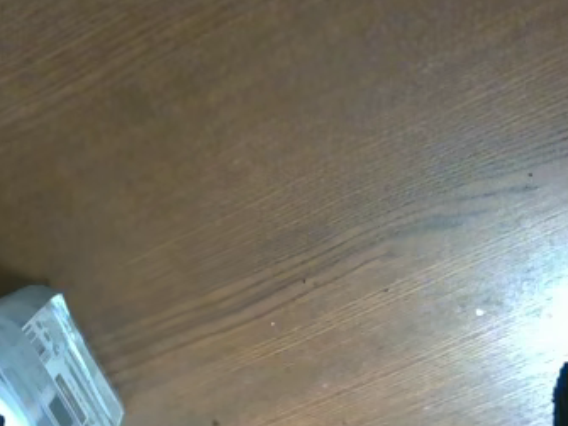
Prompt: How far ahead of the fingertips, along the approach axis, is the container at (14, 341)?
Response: Roughly 14.9 cm

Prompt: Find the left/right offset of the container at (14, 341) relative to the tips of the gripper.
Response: Left 11.9 cm

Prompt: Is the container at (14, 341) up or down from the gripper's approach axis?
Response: Down

